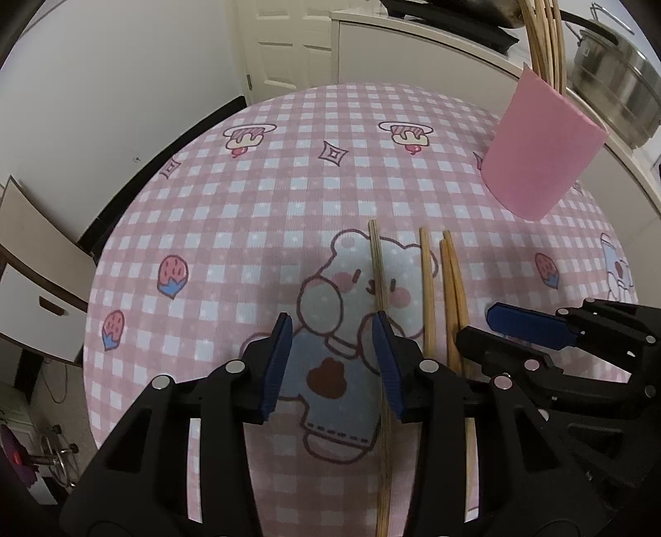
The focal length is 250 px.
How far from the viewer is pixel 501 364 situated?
8.4cm

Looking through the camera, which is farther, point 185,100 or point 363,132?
point 185,100

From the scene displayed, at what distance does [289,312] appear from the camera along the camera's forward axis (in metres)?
0.136

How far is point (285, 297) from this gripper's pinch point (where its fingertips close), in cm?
3.0

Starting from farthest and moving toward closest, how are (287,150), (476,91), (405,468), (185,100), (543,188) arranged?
(185,100) → (476,91) → (287,150) → (543,188) → (405,468)

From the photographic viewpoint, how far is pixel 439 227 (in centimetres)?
16.3

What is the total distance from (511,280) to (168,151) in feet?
5.217

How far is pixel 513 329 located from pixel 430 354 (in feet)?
0.172

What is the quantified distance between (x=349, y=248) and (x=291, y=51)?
1.272 meters

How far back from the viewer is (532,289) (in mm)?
140

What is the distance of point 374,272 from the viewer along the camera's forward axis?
0.147 m

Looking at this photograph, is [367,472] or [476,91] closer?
[367,472]

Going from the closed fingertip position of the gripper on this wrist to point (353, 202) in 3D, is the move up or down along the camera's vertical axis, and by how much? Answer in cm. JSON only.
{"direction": "up", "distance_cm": 7.0}

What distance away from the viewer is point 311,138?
0.206 metres

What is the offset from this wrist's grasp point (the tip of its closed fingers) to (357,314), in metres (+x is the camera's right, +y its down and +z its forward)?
(0.014, -0.002, 0.005)

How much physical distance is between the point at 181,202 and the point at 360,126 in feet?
0.559

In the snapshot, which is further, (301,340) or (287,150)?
(287,150)

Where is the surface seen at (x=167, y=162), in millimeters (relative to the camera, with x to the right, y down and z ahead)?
(-160, -90, 200)

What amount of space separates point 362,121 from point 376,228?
126mm

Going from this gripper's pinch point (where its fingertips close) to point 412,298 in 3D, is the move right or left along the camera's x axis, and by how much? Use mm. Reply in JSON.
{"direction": "right", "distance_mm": 45}

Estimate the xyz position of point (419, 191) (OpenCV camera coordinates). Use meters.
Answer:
(0.063, -0.046, 0.177)

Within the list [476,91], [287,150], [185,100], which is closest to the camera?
[287,150]

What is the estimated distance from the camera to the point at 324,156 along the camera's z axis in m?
0.194

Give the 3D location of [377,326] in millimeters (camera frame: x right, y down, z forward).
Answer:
(20, 32, 111)

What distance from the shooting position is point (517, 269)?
5.81 inches

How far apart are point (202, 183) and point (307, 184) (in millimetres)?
88

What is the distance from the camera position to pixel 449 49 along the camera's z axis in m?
0.286
